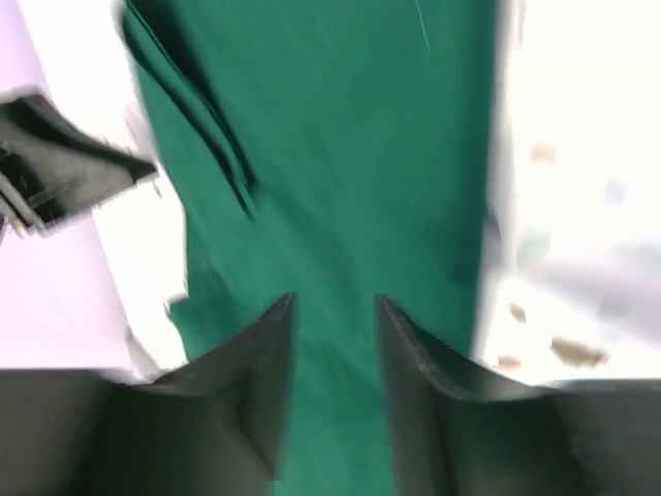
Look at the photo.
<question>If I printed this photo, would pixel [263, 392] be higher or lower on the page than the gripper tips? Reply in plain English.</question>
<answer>Pixel [263, 392] is lower in the photo.</answer>
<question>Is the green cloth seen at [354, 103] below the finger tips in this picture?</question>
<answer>No.</answer>
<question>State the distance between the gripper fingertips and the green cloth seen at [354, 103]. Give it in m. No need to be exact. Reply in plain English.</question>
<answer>The distance from the fingertips to the green cloth is 0.09 m.</answer>
